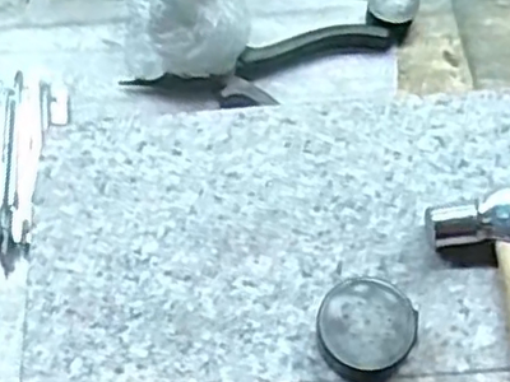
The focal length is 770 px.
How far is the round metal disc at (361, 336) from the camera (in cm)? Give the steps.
Endpoints: (369, 276), (369, 381)
True span ≈ 4.3 cm
Apparent span = 381 - 276 = 105 px
Distance = focal length * true span / apparent span = 770 * 4.3 / 105 = 31.5 cm
